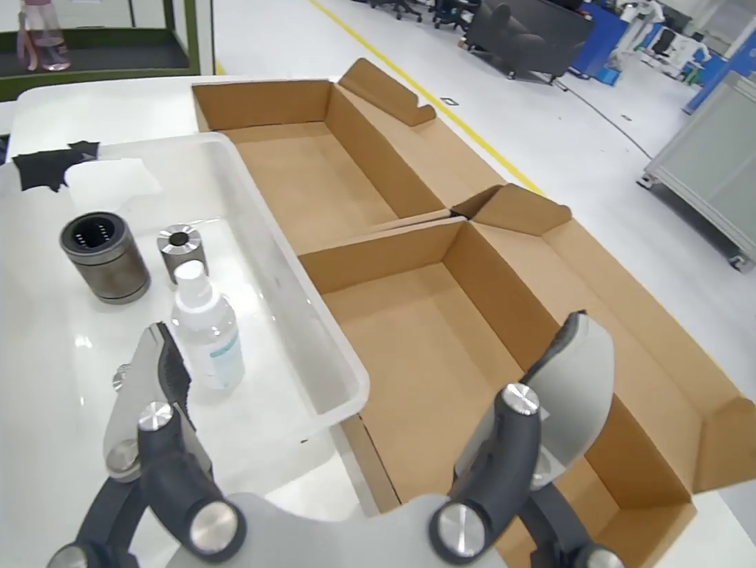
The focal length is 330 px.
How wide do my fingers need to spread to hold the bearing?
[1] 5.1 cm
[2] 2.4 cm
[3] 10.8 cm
1
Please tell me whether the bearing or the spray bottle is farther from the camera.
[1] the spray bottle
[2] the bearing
2
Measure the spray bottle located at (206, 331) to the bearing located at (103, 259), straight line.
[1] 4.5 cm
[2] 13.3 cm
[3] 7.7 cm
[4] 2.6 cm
2
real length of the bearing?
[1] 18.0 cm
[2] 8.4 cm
2
